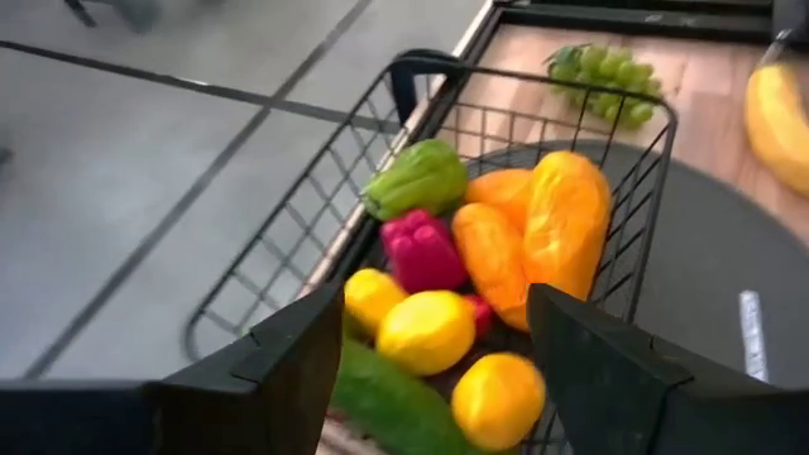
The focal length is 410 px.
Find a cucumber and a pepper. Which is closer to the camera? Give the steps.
Cucumber: at (395, 408), depth ≈ 25.0 cm
Pepper: at (422, 182), depth ≈ 33.8 cm
Depths: 25.0 < 33.8
Closer to the camera: cucumber
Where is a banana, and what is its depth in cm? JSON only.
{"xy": [774, 109], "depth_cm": 37.4}
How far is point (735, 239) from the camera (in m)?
0.34
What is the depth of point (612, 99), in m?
0.42
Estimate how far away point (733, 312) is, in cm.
30.5
